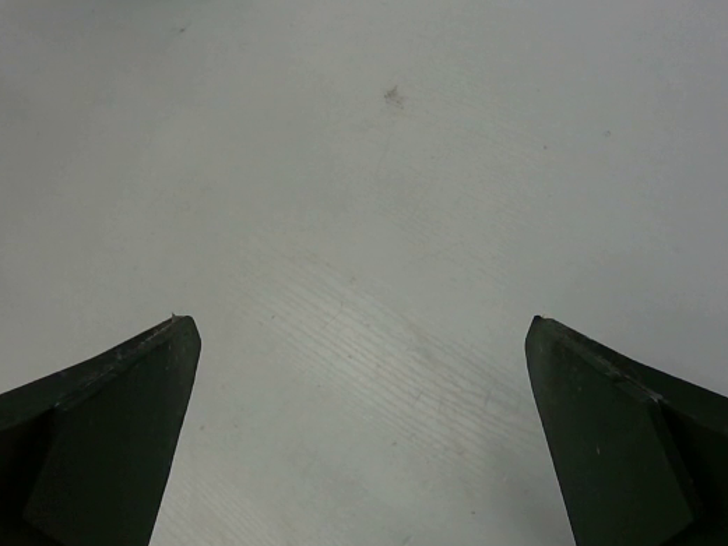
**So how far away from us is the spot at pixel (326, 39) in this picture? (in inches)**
~15.9 inches

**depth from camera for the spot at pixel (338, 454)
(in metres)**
~0.299 metres

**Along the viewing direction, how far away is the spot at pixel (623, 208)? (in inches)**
~12.6 inches

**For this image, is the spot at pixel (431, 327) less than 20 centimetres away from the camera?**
no

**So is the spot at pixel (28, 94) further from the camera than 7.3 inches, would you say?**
yes

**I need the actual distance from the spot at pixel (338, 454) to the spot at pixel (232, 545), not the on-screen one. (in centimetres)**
~7.2 centimetres

